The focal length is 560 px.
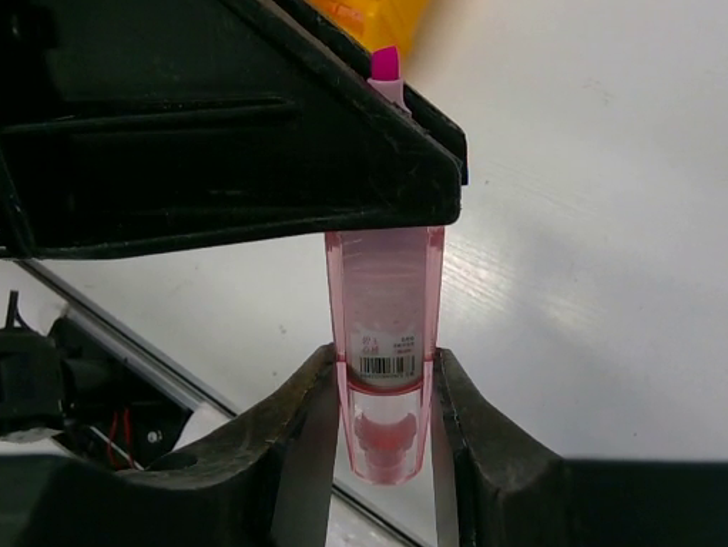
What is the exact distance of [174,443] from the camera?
0.529 meters

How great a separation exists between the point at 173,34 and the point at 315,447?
0.078m

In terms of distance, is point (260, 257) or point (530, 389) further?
point (260, 257)

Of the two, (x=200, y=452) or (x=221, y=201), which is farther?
(x=221, y=201)

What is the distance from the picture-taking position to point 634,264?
1.331ft

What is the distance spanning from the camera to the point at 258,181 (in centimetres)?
11.2

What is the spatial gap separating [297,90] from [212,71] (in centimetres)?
1.5

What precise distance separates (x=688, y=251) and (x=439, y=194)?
14.02 inches

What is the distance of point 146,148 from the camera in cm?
11.0

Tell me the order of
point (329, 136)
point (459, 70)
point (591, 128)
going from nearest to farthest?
point (329, 136), point (591, 128), point (459, 70)

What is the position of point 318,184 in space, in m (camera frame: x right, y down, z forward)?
(-0.009, -0.018, 0.112)

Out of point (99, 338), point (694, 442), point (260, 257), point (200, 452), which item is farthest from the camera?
point (99, 338)

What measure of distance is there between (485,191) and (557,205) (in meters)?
0.061

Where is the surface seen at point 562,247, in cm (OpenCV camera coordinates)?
(15.6, -2.1, 42.9)

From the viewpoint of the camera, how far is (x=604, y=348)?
0.403 m

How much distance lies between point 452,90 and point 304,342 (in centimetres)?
25.9

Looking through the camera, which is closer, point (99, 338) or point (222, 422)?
point (222, 422)

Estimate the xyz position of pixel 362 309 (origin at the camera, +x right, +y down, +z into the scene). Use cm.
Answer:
(0.0, 0.9, 13.2)

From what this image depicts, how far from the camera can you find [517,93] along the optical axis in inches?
18.40

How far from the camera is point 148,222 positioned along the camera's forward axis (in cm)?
11.3

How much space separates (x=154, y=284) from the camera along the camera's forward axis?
582 millimetres

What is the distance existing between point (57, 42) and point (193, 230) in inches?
1.57

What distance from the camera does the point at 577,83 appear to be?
0.449 m
